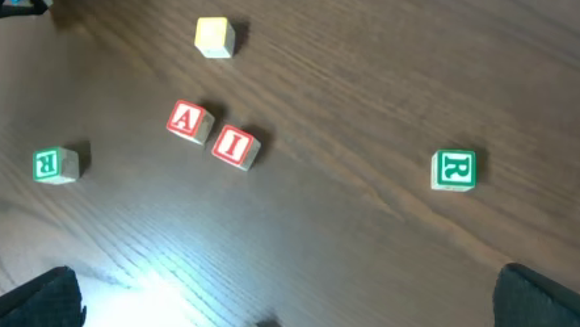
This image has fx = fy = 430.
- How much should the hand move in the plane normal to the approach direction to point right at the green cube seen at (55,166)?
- 22.1 cm to the left, 12.0 cm down
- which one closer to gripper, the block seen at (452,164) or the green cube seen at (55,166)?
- the block
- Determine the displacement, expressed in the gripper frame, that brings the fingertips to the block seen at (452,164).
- 13.8 cm to the right, 8.8 cm down, 23.6 cm forward
